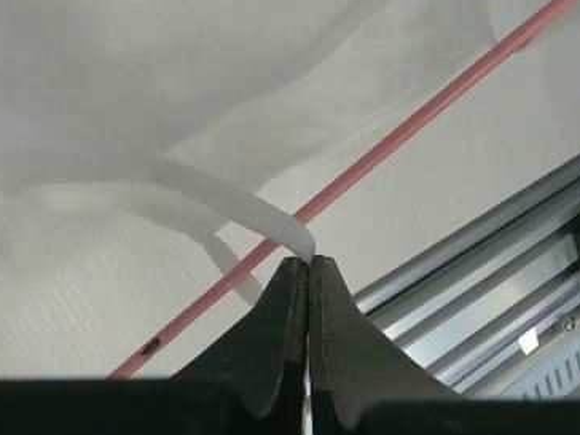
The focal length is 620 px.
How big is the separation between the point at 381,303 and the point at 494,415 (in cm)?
34.0

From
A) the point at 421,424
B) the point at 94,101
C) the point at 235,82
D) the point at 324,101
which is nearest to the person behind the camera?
the point at 421,424

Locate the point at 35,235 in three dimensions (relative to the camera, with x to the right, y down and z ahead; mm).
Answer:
(-113, 8, 278)

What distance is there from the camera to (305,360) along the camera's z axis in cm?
9.0

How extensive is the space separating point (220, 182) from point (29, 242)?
0.299 feet

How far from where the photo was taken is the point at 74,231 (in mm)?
285

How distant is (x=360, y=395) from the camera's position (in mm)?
73

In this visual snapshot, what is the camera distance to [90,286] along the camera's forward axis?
292 millimetres

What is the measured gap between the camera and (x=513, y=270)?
40.9cm

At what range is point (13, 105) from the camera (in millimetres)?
265

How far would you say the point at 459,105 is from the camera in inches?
14.57

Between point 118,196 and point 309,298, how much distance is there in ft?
0.633

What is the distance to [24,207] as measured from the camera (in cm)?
27.5

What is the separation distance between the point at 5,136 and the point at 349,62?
0.574 feet

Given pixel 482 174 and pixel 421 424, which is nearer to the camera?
pixel 421 424

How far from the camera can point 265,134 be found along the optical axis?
1.043 feet

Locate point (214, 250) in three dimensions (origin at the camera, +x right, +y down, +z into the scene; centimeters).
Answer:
(-3.8, 1.7, 31.5)

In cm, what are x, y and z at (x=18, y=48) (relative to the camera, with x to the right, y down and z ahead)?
(-11.5, -7.2, 26.3)

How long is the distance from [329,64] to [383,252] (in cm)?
11.2

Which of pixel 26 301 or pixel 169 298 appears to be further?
pixel 169 298

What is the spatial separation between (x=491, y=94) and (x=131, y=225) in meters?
0.231

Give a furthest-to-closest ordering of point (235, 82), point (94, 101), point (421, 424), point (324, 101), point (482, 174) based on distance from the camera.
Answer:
point (482, 174), point (324, 101), point (235, 82), point (94, 101), point (421, 424)

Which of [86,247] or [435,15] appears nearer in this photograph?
[86,247]
